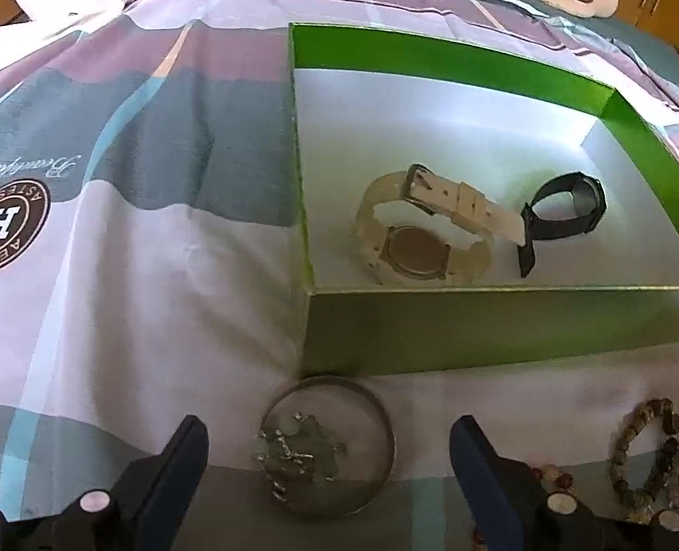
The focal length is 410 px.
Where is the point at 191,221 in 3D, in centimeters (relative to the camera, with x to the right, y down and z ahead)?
(-7.9, -3.0, 21.0)

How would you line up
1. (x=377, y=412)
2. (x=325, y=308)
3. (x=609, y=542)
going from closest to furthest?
1. (x=609, y=542)
2. (x=325, y=308)
3. (x=377, y=412)

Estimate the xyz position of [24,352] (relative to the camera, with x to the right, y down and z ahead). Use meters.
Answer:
(-0.154, 0.034, 0.155)

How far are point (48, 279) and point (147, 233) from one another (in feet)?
0.202

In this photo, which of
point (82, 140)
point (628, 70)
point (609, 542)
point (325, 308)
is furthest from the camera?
point (628, 70)

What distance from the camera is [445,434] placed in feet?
0.535

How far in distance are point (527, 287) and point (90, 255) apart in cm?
19.1

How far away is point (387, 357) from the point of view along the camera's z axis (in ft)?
0.517

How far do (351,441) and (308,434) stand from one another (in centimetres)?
1.8

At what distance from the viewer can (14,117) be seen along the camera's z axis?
0.239 meters

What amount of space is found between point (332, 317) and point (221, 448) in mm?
75

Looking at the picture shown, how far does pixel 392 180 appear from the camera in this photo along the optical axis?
0.172 meters

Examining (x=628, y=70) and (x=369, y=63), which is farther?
(x=628, y=70)

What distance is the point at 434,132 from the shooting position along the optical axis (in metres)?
0.284

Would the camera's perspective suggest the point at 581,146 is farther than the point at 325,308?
Yes

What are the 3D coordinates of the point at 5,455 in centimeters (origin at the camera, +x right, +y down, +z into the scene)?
(-15.1, 7.7, 12.6)

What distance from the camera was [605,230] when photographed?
0.258 meters

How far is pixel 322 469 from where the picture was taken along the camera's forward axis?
148 millimetres

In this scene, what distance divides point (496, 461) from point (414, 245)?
0.128 m

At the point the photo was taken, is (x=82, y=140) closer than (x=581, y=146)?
Yes

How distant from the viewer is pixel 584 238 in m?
0.249

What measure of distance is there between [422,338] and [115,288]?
0.142 meters

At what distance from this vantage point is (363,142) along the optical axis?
0.265 m
